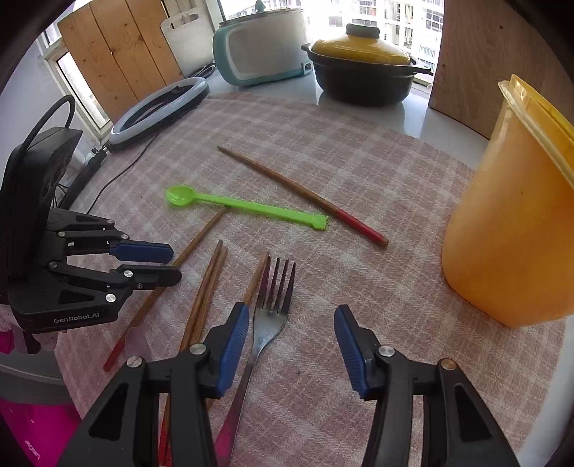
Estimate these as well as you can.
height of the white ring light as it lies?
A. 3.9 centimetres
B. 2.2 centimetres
A.
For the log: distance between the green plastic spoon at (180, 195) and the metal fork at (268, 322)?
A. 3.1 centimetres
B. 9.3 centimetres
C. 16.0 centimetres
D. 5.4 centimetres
C.
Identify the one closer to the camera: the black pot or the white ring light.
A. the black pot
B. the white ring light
A.
